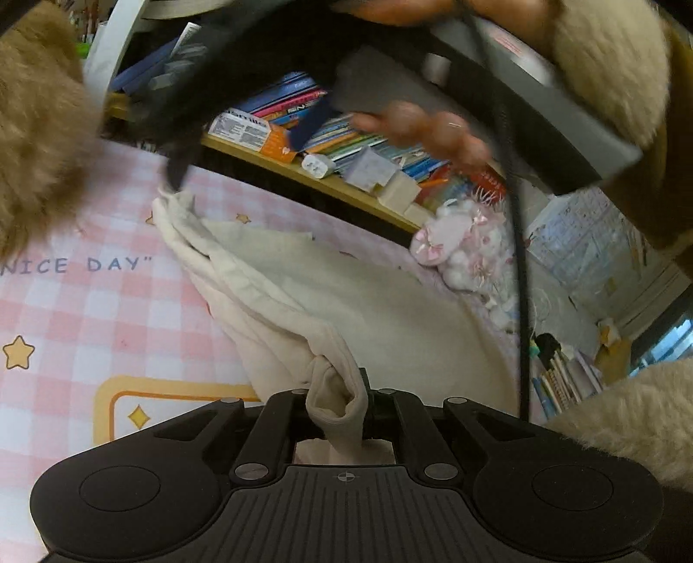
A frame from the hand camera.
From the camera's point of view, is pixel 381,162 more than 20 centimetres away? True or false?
true
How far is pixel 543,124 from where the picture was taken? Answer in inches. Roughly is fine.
approximately 4 inches
